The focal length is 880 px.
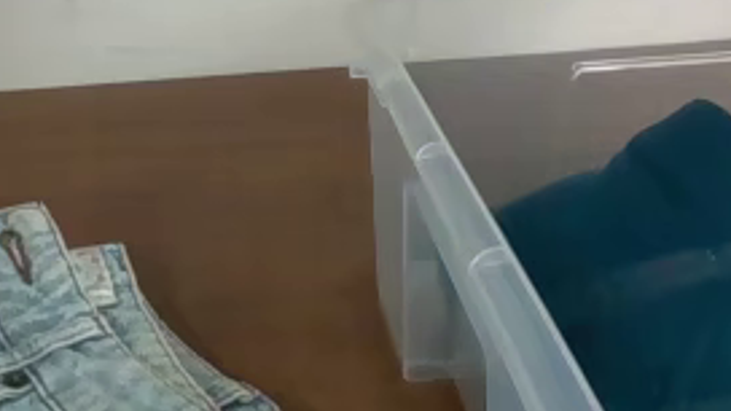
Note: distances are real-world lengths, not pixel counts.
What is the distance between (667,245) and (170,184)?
0.898ft

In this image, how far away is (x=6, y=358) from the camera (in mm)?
309

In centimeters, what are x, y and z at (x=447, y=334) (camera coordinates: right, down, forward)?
(3.1, 5.1, 35.7)

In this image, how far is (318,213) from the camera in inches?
18.41

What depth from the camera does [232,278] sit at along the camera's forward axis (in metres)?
0.415

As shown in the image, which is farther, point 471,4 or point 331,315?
point 331,315

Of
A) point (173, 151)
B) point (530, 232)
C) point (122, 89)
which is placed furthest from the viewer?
point (122, 89)

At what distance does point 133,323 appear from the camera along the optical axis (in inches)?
13.48

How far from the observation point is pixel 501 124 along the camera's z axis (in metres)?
0.390

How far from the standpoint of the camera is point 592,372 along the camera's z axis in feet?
0.923

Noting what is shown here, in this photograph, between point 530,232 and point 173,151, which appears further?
point 173,151

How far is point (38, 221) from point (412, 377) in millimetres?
170

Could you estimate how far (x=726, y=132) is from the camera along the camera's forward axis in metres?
0.346

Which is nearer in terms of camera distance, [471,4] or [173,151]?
[471,4]

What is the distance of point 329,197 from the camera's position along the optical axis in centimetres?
48.1

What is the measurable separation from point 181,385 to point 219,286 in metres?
0.114

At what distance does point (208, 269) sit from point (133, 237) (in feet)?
0.163

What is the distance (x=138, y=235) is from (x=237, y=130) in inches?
5.00

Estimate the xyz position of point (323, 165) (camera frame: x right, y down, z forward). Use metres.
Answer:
(-0.026, -0.023, 0.513)

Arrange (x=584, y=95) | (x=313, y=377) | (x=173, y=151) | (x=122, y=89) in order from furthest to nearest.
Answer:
(x=122, y=89), (x=173, y=151), (x=584, y=95), (x=313, y=377)

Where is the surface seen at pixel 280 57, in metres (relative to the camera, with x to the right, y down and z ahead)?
(-0.062, -0.104, 0.620)

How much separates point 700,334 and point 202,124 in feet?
1.141

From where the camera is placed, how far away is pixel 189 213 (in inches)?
18.20
